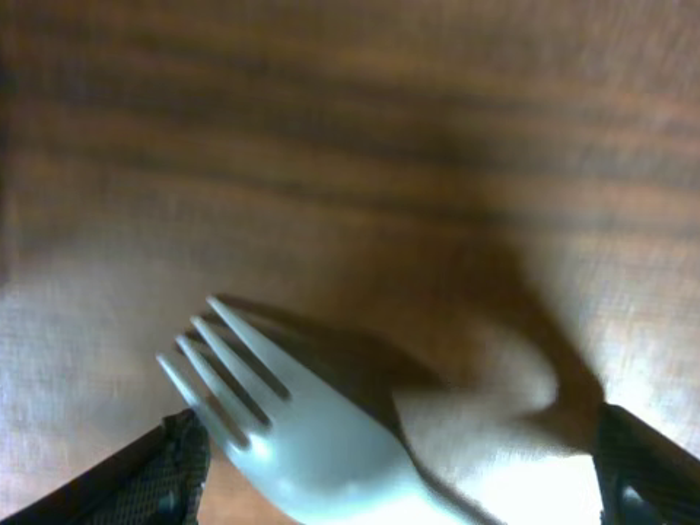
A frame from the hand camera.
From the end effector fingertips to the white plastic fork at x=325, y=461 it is 15mm.
